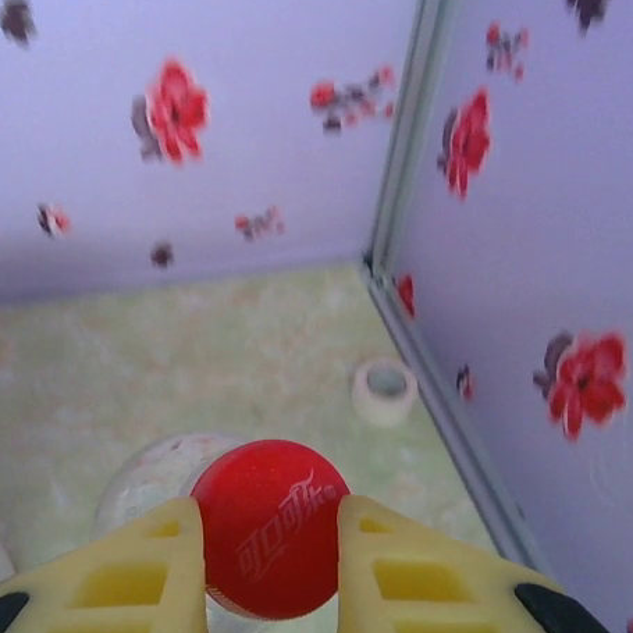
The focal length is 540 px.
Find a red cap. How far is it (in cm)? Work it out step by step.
Position in the image: (270, 494)
Opposite edges: (255, 616), (276, 440)
Span in pixels = sqrt((276 - 255)^2 + (616 - 440)^2) = 177 px
Actual span ≈ 2.6 cm
Depth = focal length * actual span / span in pixels = 540 * 2.6 / 177 = 7.9 cm
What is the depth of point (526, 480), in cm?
55.2
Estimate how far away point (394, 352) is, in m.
0.658
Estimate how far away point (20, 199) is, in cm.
64.3
